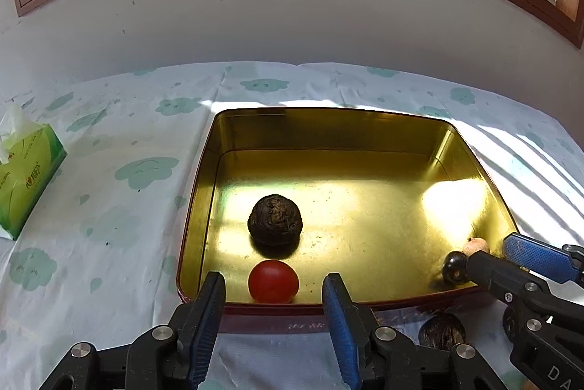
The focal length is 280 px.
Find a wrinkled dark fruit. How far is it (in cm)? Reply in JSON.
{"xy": [274, 221], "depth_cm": 19.1}
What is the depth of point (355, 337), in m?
0.077
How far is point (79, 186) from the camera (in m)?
0.249
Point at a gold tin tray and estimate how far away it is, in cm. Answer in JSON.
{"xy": [388, 192], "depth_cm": 24.0}
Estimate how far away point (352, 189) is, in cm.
24.2
